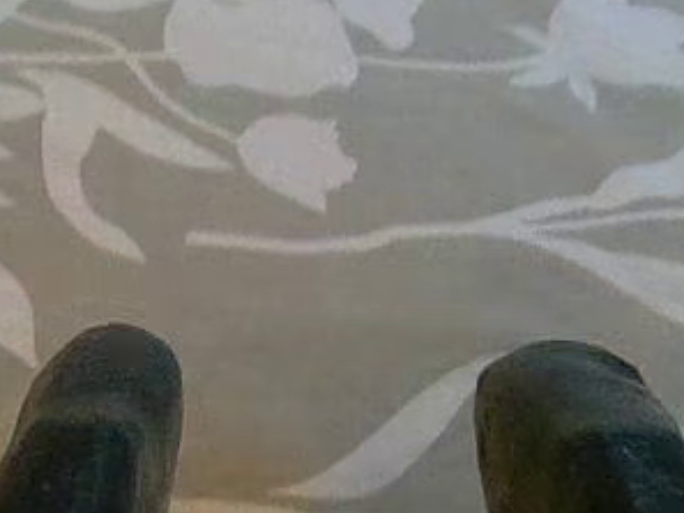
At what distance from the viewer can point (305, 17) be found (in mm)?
260

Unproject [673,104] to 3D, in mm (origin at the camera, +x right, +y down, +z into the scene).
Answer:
(90, -41, 264)

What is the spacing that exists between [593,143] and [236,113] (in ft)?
0.309

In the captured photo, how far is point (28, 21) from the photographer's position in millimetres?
244

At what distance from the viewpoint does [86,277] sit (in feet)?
0.689

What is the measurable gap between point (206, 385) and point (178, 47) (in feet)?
0.315

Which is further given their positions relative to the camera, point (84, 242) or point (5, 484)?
point (84, 242)

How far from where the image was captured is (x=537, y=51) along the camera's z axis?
0.878 ft

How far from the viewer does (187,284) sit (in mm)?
213

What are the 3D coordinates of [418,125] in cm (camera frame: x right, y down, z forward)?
(1.9, -3.4, 24.8)

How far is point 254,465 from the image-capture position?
19.8 centimetres

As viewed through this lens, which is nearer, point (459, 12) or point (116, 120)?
point (116, 120)

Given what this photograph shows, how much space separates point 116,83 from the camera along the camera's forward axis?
9.38 inches

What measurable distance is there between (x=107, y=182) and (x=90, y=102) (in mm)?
25

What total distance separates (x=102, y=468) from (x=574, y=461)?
0.038m

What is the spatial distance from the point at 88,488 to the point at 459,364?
15.8 cm

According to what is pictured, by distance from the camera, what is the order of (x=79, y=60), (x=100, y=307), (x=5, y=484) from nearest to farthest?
(x=5, y=484) → (x=100, y=307) → (x=79, y=60)

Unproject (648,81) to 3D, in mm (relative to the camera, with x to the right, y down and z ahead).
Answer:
(84, -48, 268)

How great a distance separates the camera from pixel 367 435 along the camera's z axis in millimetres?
206

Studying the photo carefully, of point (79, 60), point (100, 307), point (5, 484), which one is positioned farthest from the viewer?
point (79, 60)

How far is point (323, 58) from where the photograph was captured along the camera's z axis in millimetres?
254

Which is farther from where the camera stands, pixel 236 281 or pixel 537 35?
pixel 537 35

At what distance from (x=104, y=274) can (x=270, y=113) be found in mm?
62
